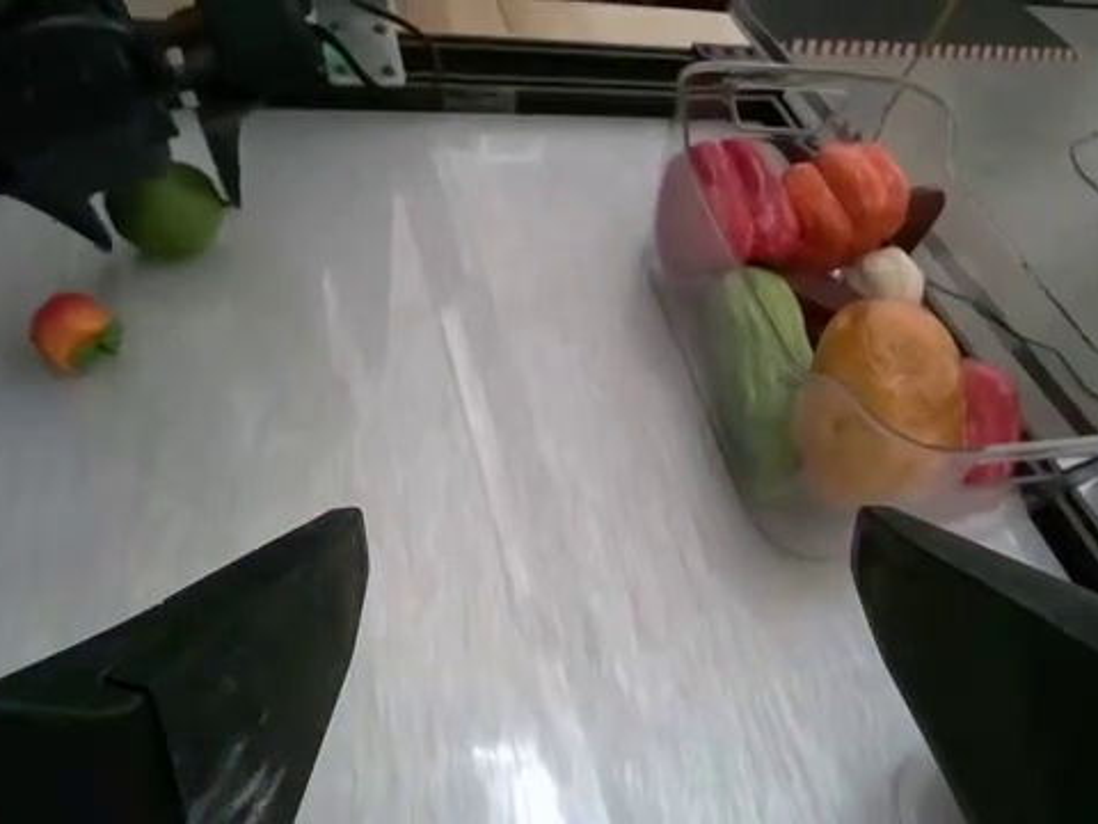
For the red fruit near (72, 328), the width is 3 cm.
The camera sees the red fruit near (72, 328) at a depth of 32 cm.
